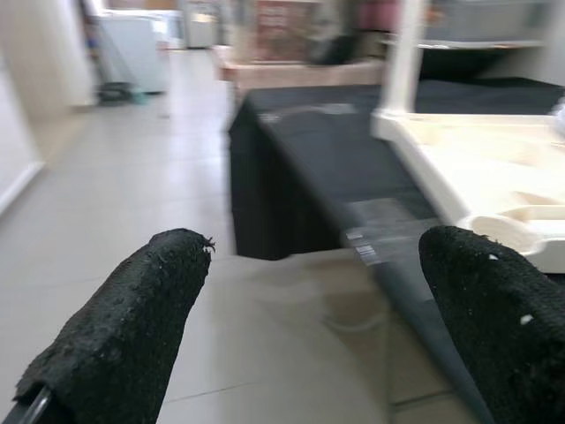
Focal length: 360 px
Ranking the point at column 444, row 281 and the point at column 546, row 20 by depth, the farther comes out as the point at column 546, row 20.
From where the picture was taken, the point at column 135, row 306 is about 65mm away.
The segment joining the point at column 135, row 306 and the point at column 444, row 281 has a length of 70mm.
In camera coordinates, the point at column 286, row 19 has a depth of 1180mm.
